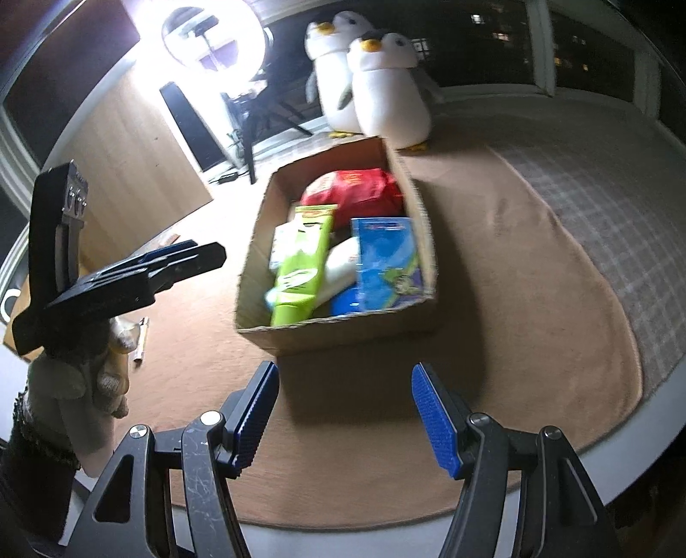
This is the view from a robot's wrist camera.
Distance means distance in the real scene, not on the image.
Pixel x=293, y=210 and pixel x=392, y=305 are 235 millimetres apart.
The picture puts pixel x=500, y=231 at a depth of 255 millimetres.
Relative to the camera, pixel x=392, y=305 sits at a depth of 226 millimetres.
